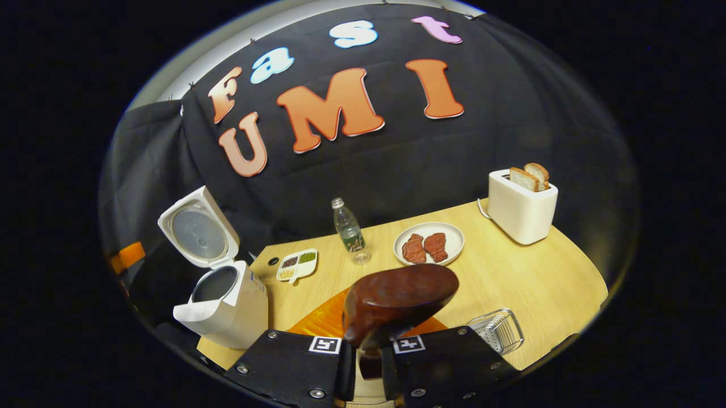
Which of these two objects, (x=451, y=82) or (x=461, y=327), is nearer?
(x=461, y=327)

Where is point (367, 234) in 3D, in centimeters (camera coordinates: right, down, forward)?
(1.2, 11.9, 70.6)

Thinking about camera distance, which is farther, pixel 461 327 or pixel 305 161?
pixel 305 161

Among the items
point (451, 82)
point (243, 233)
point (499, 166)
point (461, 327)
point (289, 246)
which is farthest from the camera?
point (243, 233)

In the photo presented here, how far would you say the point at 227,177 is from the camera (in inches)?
31.35

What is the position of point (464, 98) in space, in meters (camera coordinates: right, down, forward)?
(0.398, -0.493, 0.512)

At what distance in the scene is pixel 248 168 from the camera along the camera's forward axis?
29.25 inches

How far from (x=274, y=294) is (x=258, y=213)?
57.7 cm

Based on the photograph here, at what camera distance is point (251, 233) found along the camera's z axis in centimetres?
97.4

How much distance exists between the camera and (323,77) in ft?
1.731

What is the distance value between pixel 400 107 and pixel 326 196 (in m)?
0.514

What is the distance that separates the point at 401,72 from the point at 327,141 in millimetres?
439

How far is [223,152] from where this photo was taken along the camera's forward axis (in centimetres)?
72.8

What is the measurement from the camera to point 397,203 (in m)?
0.750

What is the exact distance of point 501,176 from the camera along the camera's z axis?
16.59 inches

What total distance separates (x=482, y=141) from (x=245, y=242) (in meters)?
1.466

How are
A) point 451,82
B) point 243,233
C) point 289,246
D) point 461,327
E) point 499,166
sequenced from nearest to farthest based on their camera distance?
point 461,327 → point 451,82 → point 499,166 → point 289,246 → point 243,233

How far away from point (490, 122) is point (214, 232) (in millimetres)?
1122

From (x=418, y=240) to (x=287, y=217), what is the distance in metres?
0.650

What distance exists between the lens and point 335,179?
2.403 feet

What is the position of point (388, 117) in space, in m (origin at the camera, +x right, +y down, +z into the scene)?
(0.089, -0.382, 0.598)

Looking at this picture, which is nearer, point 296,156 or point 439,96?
point 439,96

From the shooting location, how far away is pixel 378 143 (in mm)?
647
